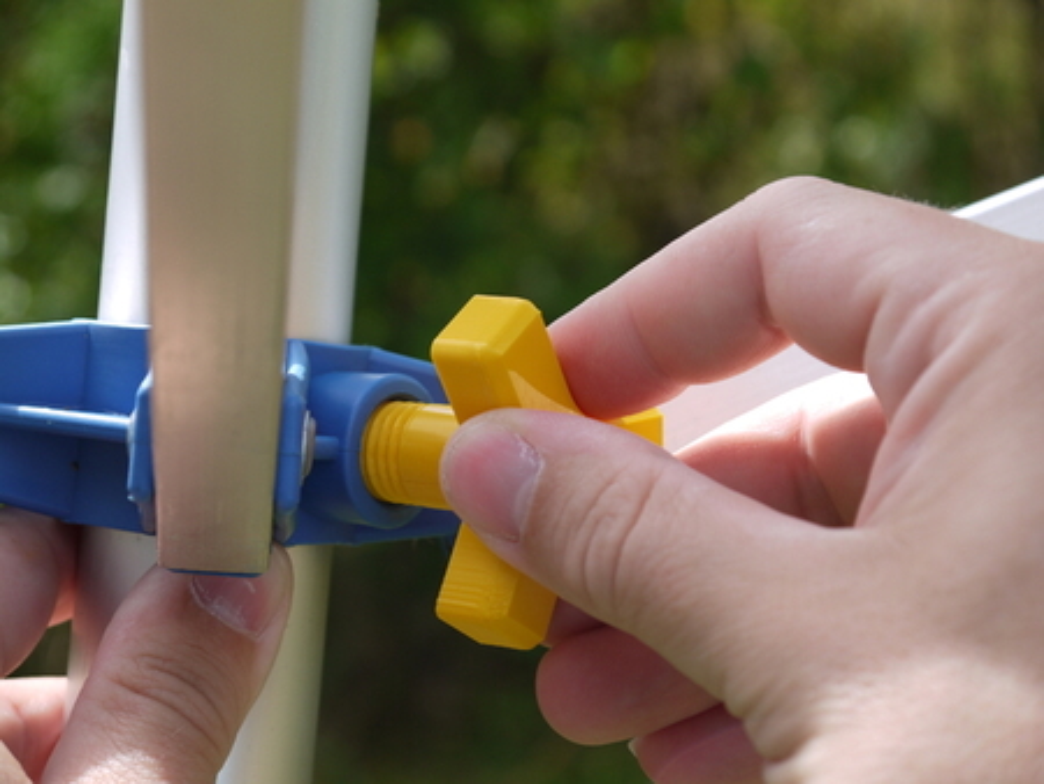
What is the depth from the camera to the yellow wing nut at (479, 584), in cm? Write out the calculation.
Edges: (656, 409), (469, 637)
Real size across the view ≈ 3.9 cm
Apparent size = √((656 - 469)² + (637 - 409)²) = 295 px
Focal length ≈ 1920 px
Depth = focal length · real size / apparent size = 1920 · 3.9 / 295 = 25.4 cm
